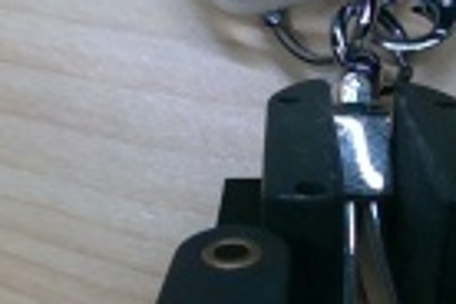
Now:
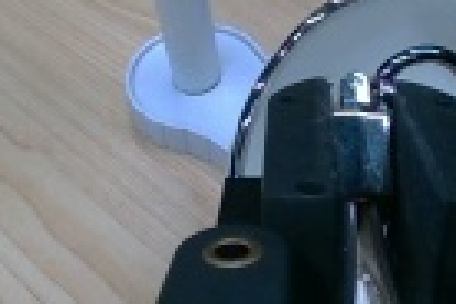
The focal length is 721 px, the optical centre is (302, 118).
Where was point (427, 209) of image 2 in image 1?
on the gripper
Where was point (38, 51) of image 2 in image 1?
out of view
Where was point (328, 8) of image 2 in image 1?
out of view
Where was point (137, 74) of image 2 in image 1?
out of view
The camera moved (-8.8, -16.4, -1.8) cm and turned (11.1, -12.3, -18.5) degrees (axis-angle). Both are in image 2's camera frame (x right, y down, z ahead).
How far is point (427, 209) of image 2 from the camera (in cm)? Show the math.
In image 1: it moves with the camera, so can't triangulate
Depth ≈ 8.2 cm
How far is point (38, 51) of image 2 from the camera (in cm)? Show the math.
In image 1: out of view, so can't triangulate
Depth ≈ 32.7 cm
